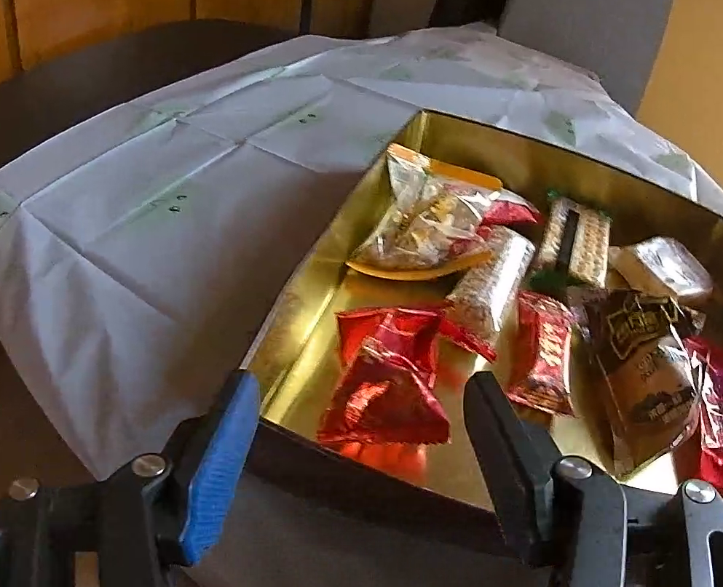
What's the spatial distance between pixel (544, 489) and pixel (227, 51)?
[1] 62 cm
[2] 42 cm
[3] 29 cm
[4] 20 cm

1

How far from the camera would you say pixel (262, 171) is?
[1] 17 cm
[2] 9 cm
[3] 5 cm
[4] 32 cm

4

Where along the depth axis is pixel (149, 500), counting from the camera?
[1] 10 cm
[2] 7 cm
[3] 3 cm
[4] 4 cm

2

In this picture, how far from the camera is pixel (580, 298)?
[1] 25 cm
[2] 39 cm

1

What depth would a depth sensor at the camera report for pixel (691, 486)?
[1] 13 cm
[2] 27 cm
[3] 6 cm

3

